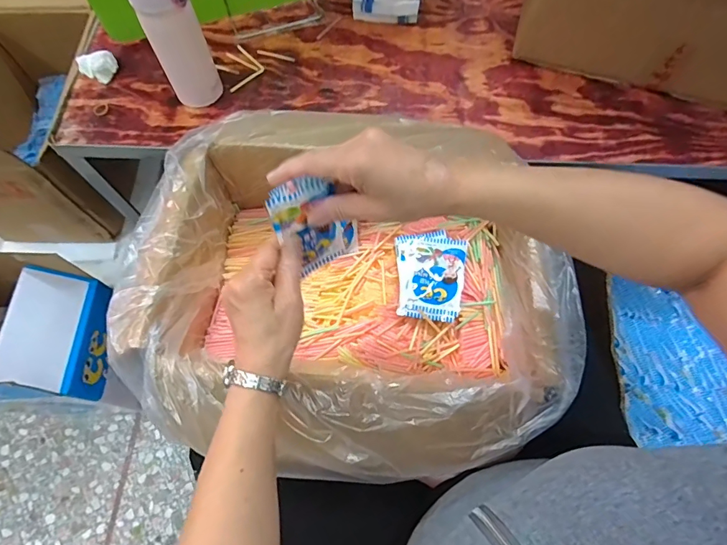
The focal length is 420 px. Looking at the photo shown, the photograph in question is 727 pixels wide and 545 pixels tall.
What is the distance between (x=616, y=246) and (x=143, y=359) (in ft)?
1.406

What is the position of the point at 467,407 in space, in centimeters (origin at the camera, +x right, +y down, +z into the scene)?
(8.8, 11.4, 35.1)

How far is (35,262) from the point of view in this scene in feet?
2.451

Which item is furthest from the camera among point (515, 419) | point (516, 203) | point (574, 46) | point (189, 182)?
point (574, 46)

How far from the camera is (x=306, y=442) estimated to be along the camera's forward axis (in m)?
0.378

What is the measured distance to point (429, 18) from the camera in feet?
2.351

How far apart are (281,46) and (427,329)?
515mm

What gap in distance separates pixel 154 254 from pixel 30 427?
96.0cm

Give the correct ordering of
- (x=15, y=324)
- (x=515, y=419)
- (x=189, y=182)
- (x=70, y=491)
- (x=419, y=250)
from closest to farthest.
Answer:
1. (x=515, y=419)
2. (x=189, y=182)
3. (x=419, y=250)
4. (x=15, y=324)
5. (x=70, y=491)

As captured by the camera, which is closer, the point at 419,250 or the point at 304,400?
the point at 304,400

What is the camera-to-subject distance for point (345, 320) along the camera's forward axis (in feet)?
1.842

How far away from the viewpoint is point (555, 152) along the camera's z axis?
60.4 centimetres

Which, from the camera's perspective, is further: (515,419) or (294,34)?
(294,34)

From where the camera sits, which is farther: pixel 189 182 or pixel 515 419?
pixel 189 182

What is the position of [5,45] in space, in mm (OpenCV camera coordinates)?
(-813, -516, 947)

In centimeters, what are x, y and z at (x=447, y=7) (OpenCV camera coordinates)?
(14.6, -46.2, 72.5)

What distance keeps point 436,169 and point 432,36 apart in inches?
19.83

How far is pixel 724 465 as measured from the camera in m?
0.220

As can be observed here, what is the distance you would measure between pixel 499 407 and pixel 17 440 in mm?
1238

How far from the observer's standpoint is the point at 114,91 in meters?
0.648

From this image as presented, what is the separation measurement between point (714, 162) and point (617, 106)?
158 millimetres

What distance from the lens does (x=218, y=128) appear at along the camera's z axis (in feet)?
1.604

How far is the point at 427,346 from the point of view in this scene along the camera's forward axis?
0.509 meters
